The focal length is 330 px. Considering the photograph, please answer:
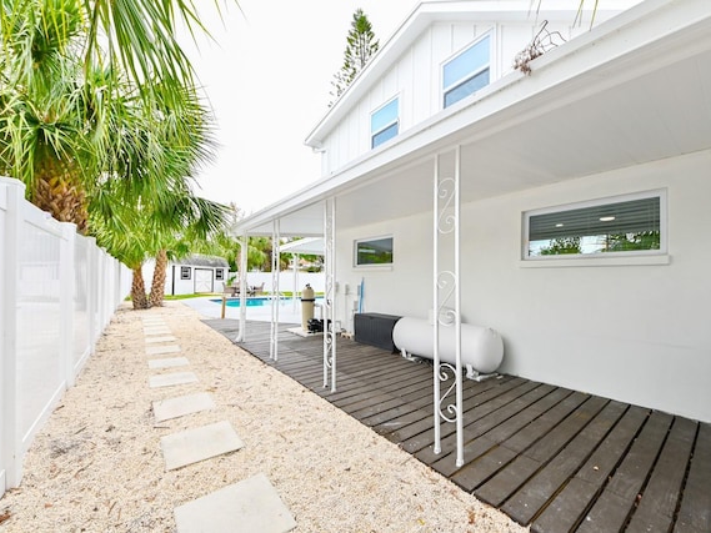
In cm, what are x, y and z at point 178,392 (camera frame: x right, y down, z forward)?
(-214, 152, 403)

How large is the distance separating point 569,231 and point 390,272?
339cm

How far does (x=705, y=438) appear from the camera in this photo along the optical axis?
2.78 m

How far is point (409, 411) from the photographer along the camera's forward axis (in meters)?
3.44

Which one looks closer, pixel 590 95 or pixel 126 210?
pixel 590 95

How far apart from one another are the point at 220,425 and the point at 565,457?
9.73ft

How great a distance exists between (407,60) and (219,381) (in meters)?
7.19

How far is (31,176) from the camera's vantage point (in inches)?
124

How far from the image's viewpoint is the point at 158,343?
6716 mm

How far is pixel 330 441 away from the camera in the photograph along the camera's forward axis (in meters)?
2.84

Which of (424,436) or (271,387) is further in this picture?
(271,387)

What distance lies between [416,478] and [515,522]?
64cm

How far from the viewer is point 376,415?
11.0ft

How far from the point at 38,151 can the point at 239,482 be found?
3657 mm

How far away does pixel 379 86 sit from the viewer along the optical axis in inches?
310

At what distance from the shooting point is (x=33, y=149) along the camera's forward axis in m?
3.18

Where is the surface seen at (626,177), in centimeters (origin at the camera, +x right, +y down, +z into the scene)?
(299, -98, 360)

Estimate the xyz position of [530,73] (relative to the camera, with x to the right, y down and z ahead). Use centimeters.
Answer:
(100, -111, 187)

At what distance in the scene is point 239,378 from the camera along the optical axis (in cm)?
457

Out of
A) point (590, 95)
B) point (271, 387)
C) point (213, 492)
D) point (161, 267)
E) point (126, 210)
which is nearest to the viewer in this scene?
point (590, 95)

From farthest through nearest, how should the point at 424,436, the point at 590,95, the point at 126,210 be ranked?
the point at 126,210, the point at 424,436, the point at 590,95

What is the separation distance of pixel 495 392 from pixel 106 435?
400 centimetres

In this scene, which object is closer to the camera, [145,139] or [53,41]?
[53,41]
